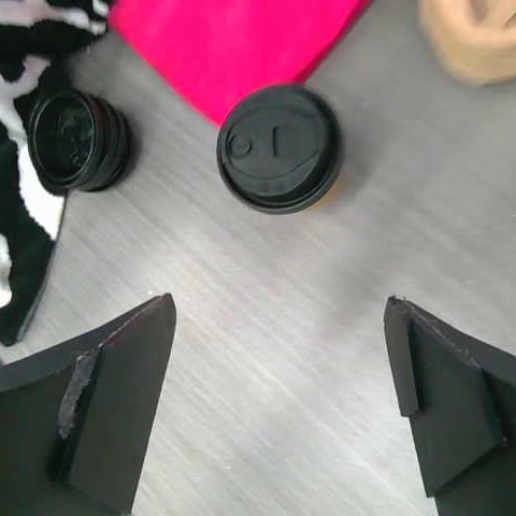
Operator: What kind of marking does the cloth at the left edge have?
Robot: Black and white patches
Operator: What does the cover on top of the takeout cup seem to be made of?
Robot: It seems to be made of plastic.
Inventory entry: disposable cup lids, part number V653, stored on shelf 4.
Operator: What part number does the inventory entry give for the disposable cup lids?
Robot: The part number given is V653.
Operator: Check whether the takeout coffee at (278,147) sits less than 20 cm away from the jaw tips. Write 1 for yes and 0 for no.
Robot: 1
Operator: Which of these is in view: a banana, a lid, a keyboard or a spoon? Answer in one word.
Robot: Lid
